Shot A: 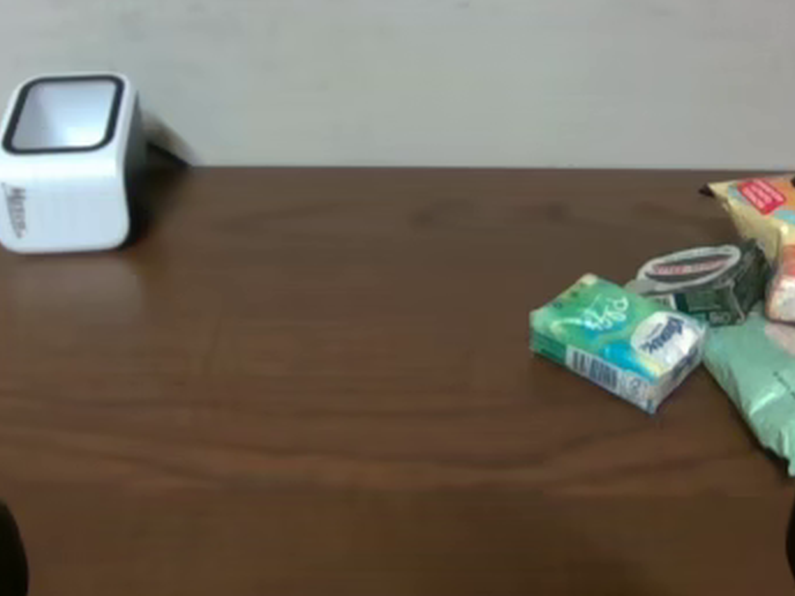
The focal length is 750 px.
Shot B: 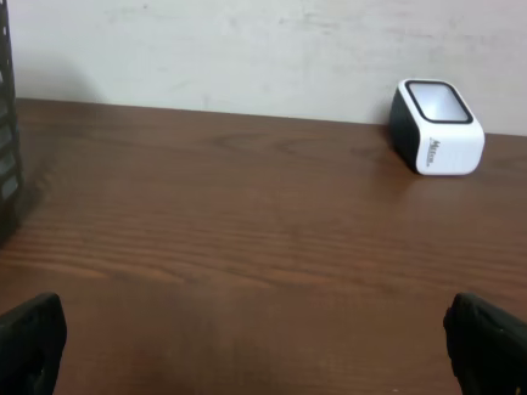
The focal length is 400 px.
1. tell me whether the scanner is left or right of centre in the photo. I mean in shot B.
right
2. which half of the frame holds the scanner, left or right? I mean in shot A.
left
